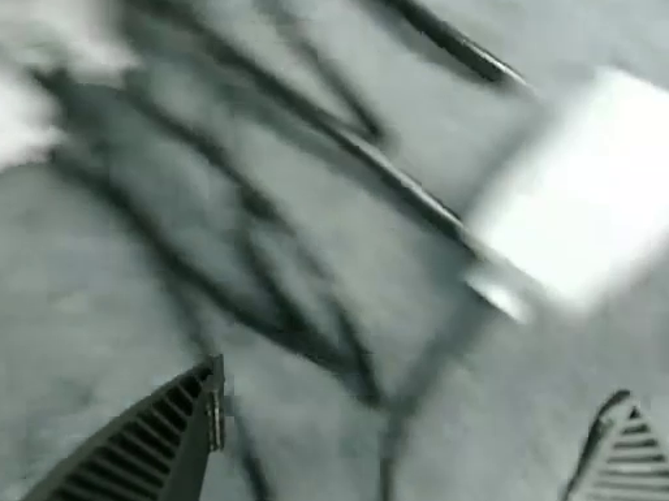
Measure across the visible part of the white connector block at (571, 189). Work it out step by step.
True size: about 4.1 cm
Endpoints: (527, 146), (649, 266)
Size in the image = sqrt((649 - 527)^2 + (266 - 146)^2) = 171 px
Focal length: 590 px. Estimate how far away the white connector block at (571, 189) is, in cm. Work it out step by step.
Depth = focal length * true size / size in the image = 590 * 4.1 / 171 = 14.1 cm
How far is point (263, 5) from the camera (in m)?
0.164
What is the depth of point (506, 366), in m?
0.154
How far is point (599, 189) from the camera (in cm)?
14.5
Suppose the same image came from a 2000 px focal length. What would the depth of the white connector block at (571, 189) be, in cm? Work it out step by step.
Depth = focal length * true size / size in the image = 2000 * 4.1 / 171 = 48.0 cm
